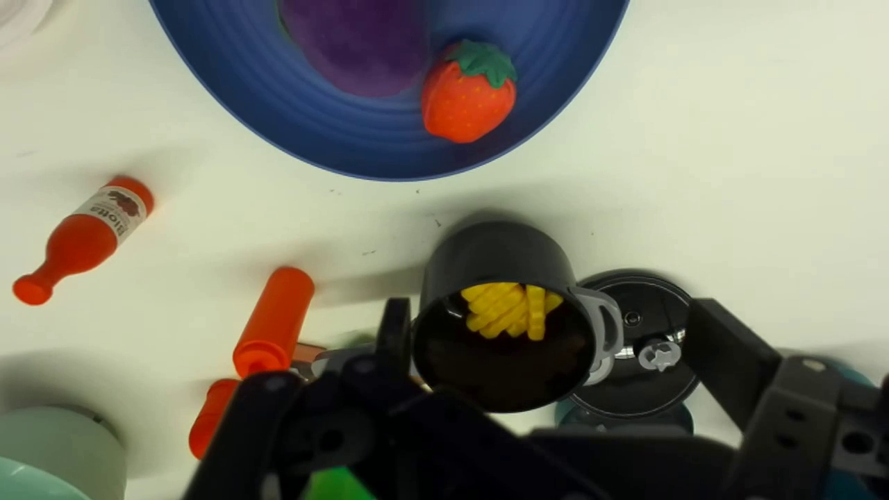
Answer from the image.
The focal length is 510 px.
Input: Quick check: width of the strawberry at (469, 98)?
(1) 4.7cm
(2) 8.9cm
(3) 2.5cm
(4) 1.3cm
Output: 1
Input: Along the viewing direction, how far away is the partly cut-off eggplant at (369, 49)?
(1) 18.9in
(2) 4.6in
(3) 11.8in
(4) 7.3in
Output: 3
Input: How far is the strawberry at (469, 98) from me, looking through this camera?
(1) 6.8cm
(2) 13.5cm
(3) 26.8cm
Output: 3
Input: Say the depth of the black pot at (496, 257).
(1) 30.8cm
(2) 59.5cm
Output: 1
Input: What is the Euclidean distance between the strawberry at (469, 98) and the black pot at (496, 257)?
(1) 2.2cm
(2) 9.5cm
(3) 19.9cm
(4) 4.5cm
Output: 2
